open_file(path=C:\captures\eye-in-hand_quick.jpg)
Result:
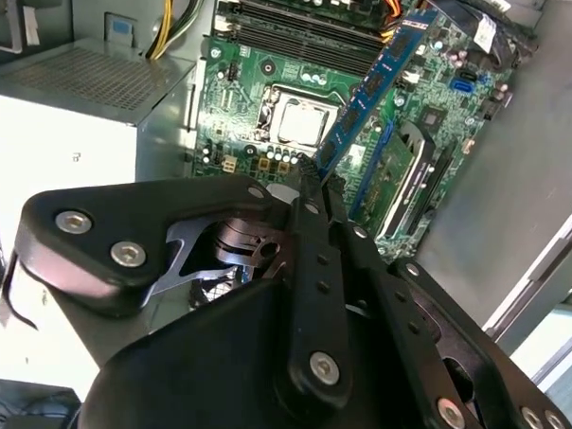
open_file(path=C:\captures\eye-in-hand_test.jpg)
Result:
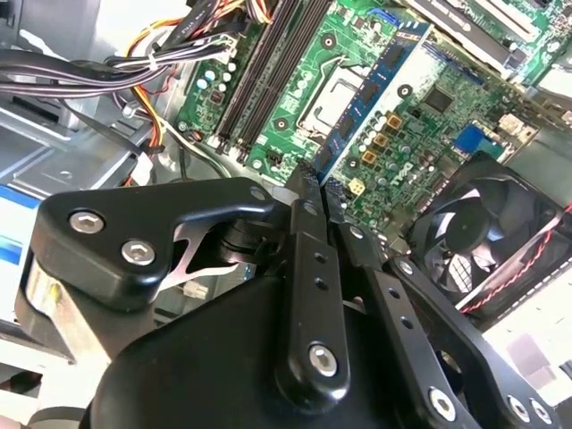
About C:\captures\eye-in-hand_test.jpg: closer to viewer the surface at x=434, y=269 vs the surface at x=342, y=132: the surface at x=342, y=132
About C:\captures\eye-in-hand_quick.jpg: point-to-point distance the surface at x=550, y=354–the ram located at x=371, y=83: 53.0 centimetres
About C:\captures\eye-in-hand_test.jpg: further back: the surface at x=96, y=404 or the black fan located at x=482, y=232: the black fan located at x=482, y=232
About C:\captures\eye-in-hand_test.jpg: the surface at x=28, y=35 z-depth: 22.9 centimetres
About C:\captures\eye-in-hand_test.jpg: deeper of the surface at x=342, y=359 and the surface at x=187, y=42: the surface at x=187, y=42
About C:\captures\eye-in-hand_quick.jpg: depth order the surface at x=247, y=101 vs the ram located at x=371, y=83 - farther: the surface at x=247, y=101
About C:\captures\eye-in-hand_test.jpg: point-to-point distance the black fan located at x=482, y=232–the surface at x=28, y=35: 32.5 centimetres
